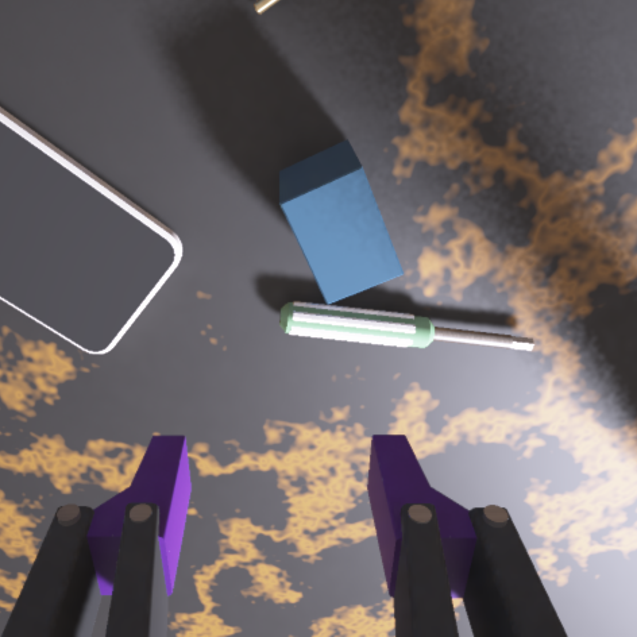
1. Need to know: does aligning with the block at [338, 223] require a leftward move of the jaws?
no
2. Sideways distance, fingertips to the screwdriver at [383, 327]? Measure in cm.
About 4.7 cm right, I think.
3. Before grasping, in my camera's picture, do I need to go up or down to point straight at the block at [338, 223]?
The answer is up.
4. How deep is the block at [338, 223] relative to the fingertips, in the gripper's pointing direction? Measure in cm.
Roughly 7.5 cm ahead of the tips.
